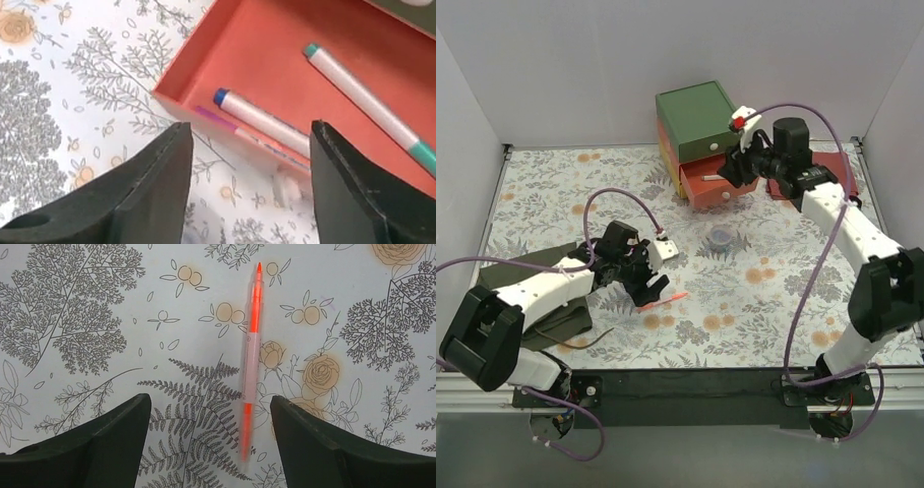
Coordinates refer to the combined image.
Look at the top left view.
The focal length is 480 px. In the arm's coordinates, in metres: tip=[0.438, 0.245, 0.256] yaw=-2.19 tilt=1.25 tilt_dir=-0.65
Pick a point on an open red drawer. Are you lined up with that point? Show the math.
Open red drawer: pixel (279, 11)
Going straight down, the gripper lands at: (230, 207)
Error right in the picture ≈ 0.029 m
Error up in the picture ≈ 0.123 m
Picture right, in the arm's axes = (cos(yaw), sin(yaw)) = (cos(-2.19), sin(-2.19)) = (-0.580, -0.814)
Picture up, in the arm's axes = (-sin(yaw), cos(yaw)) = (0.814, -0.580)
Move = error right * picture right + error up * picture up = 0.029 * (-0.580, -0.814) + 0.123 * (0.814, -0.580) = (0.083, -0.095) m
Target = tip + move = (0.438, 0.245) + (0.083, -0.095) = (0.521, 0.150) m
Length of the move = sqrt(0.083^2 + (-0.095)^2) = 0.126 m
Lined up (within 0.02 m)? 0.126 >= 0.02, so no
